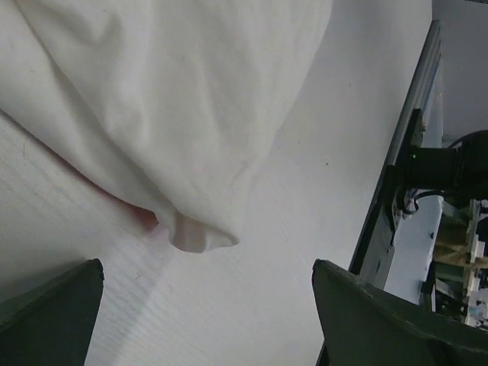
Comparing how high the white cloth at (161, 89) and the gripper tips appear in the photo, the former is higher.
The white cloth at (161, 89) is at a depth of 13.8 cm.
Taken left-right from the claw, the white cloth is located 1.6 cm left.
